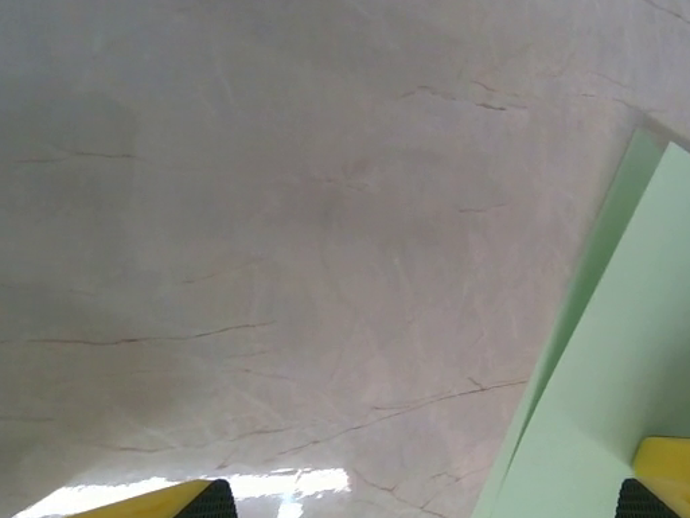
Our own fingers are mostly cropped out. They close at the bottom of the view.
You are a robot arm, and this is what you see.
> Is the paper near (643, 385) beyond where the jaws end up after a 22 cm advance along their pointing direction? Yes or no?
No
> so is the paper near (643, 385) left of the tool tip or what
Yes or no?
No
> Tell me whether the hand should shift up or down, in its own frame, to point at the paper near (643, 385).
Down
